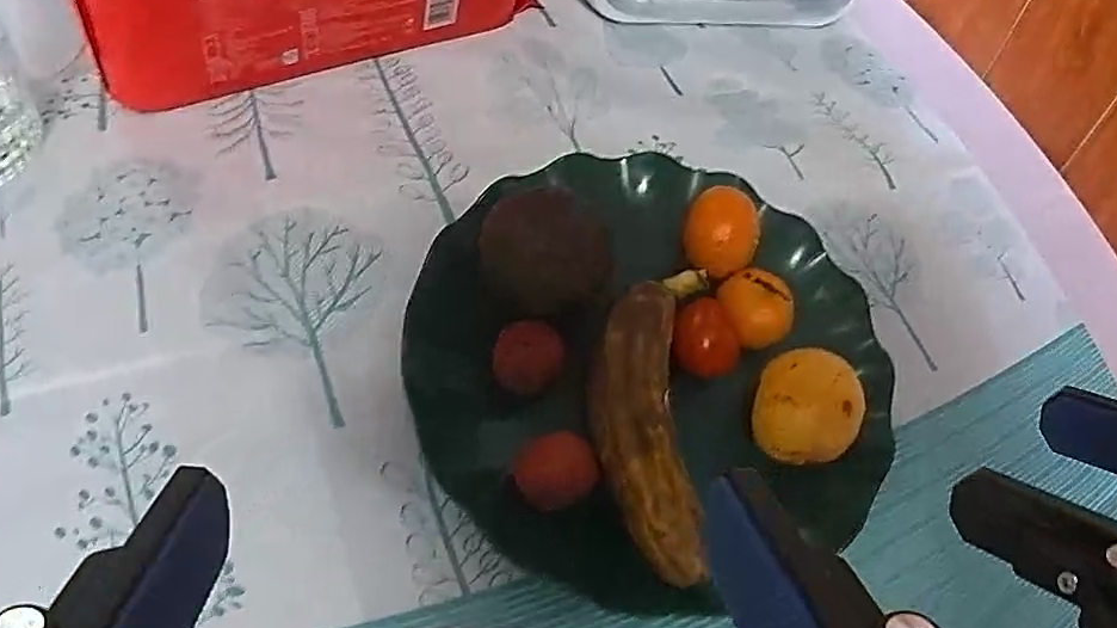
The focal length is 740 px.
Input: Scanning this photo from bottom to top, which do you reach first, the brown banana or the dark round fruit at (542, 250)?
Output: the brown banana
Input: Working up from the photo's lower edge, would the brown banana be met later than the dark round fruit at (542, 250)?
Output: no
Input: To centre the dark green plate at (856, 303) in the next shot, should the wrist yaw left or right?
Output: right
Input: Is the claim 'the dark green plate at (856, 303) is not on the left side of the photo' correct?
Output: yes
